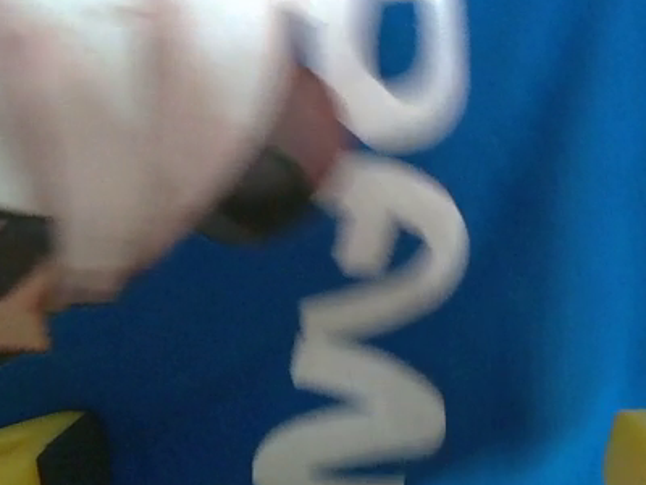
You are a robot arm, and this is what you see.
Query: For the spot at pixel x=554, y=479 and the spot at pixel x=637, y=432, whose distance to the camera is larger?
Result: the spot at pixel x=554, y=479
Query: Could you estimate how far the spot at pixel x=604, y=269 is from the camera (inches)?
Result: 4.3 inches
Query: Report the depth value at the spot at pixel x=488, y=120. Answer in inches.
Result: 3.9 inches
Query: Range to the spot at pixel x=456, y=236 (inches)?
Result: 4.1 inches
Query: If I'm looking through this camera, how far away is the spot at pixel x=71, y=298 (inches)?
Result: 3.6 inches
Query: distance from the spot at pixel x=302, y=372 to the spot at pixel x=456, y=236 (inches)?
Result: 1.3 inches
